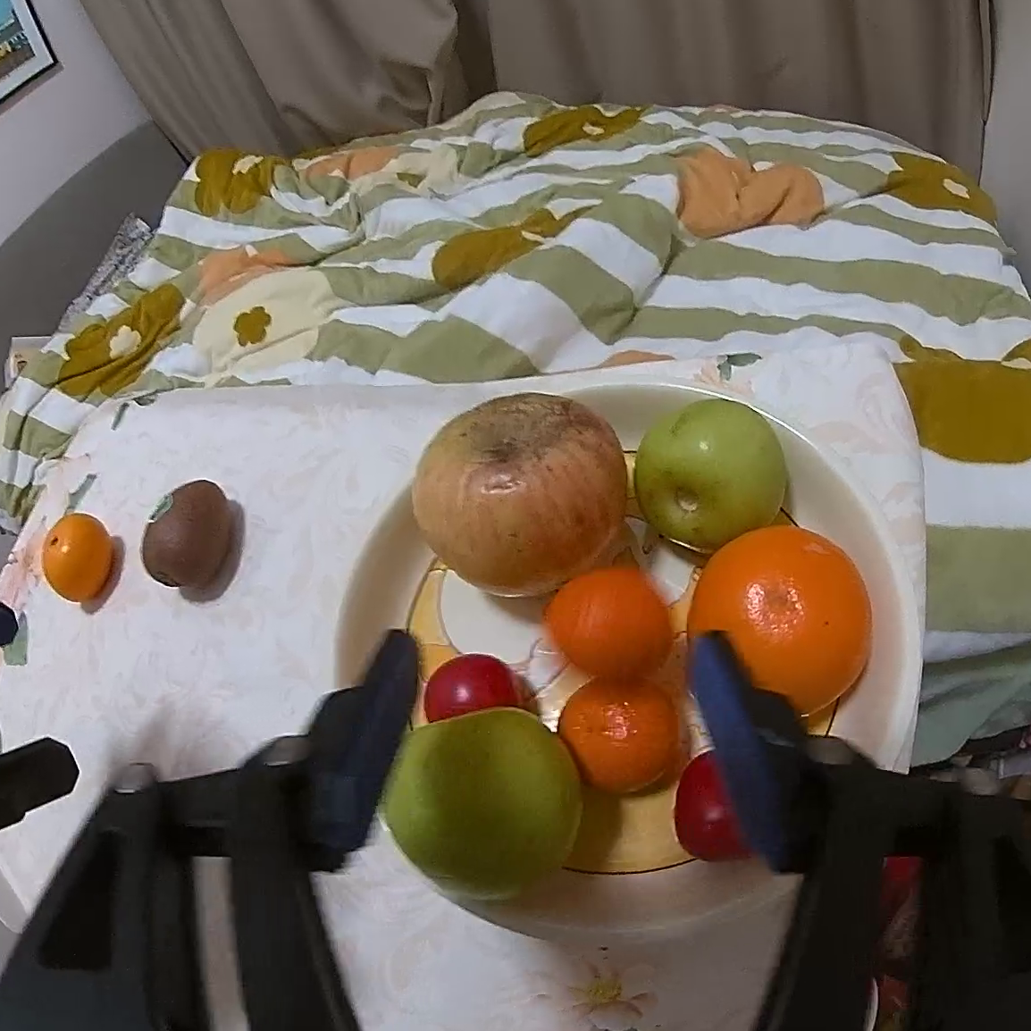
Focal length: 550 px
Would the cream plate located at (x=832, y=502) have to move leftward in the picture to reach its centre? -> yes
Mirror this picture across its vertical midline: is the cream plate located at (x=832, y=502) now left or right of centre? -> left
